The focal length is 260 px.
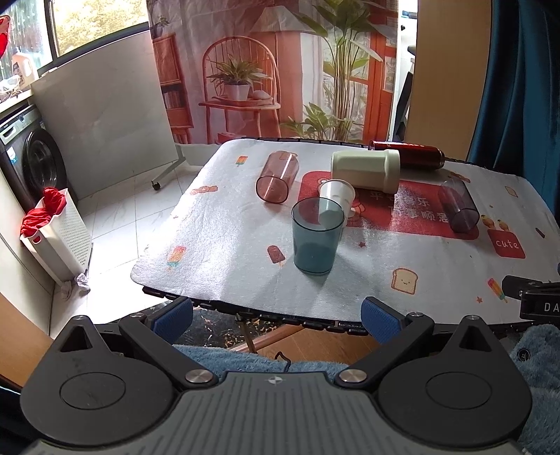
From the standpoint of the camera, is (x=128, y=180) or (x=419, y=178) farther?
(x=128, y=180)

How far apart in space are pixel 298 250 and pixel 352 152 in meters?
0.257

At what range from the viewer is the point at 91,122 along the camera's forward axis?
4.225 feet

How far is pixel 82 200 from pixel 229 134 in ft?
4.110

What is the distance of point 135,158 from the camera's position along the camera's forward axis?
1623mm

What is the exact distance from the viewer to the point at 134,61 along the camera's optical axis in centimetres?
118.2

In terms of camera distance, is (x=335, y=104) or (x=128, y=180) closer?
(x=335, y=104)

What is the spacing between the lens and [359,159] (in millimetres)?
473

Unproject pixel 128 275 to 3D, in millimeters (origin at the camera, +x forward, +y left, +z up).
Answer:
(1047, 673, -175)

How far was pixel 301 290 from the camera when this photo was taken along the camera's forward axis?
0.359m

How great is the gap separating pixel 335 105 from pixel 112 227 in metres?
1.329

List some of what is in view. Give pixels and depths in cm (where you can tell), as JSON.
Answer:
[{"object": "table", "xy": [228, 252], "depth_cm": 41.6}, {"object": "pink clear cup", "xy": [277, 177]}, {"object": "blue clear cup", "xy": [317, 236]}, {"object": "red flask", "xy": [408, 154], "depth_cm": 54.3}, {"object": "washing machine", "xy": [32, 158]}, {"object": "small white cup", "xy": [337, 196]}]

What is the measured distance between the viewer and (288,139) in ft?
2.333

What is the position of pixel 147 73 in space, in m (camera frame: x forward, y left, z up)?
(1.276, 0.822, 1.045)

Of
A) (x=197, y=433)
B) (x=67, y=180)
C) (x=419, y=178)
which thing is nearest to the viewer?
(x=197, y=433)

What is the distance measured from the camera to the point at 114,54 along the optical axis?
108.0cm

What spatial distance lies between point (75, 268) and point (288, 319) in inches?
46.34

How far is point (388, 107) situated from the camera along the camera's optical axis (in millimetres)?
889
